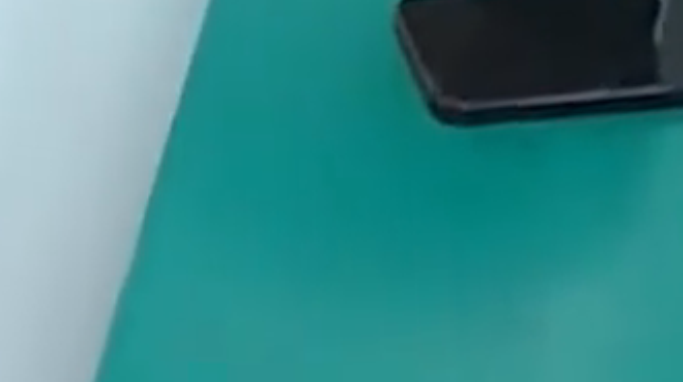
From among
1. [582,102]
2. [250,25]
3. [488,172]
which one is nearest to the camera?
[582,102]

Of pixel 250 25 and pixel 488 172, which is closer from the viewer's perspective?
pixel 488 172

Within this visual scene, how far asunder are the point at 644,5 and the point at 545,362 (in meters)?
0.170

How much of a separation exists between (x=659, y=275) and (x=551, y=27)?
0.383 ft

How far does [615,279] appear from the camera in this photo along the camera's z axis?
70.8cm

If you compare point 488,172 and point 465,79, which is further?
point 488,172

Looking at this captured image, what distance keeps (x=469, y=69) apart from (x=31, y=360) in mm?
1882

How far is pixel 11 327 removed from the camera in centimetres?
243.6

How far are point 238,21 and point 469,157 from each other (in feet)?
0.510

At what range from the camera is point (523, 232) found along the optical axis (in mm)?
742

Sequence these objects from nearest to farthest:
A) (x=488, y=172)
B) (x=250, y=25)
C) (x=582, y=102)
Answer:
(x=582, y=102), (x=488, y=172), (x=250, y=25)

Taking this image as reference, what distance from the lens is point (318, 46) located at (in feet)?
2.655

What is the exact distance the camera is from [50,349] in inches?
97.05

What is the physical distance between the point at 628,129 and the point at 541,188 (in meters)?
0.060

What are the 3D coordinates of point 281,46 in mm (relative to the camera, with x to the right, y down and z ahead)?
(-30, -74, 824)

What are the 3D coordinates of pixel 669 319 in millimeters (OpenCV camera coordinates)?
(142, 55, 690)

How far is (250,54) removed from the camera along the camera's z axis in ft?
2.753

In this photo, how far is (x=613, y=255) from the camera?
0.708 meters

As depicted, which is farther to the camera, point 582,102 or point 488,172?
point 488,172

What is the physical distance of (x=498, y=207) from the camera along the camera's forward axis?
0.752m

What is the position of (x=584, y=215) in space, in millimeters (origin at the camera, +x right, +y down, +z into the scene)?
(110, 11, 722)

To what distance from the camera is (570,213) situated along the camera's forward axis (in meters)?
0.726

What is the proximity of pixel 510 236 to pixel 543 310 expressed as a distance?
3.9 cm
